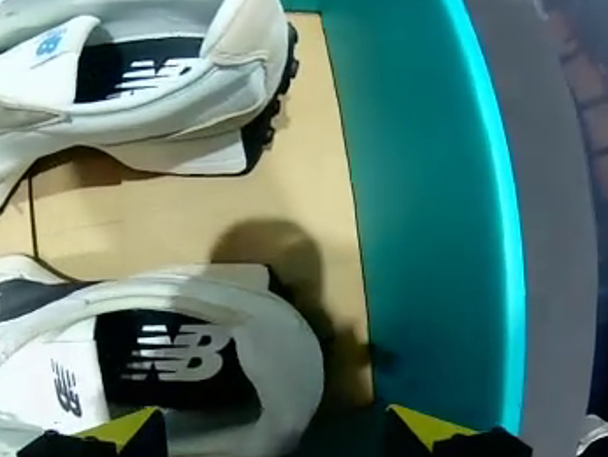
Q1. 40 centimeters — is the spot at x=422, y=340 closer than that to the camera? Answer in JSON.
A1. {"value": true}

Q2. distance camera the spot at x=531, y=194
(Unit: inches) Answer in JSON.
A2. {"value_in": 11.2}

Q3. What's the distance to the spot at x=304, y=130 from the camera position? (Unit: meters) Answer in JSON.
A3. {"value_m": 0.237}

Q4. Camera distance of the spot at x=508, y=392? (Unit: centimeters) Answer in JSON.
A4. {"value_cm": 10.6}

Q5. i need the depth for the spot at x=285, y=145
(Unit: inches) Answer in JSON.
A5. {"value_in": 9.2}

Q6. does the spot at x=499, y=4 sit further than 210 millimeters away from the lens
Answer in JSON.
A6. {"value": true}

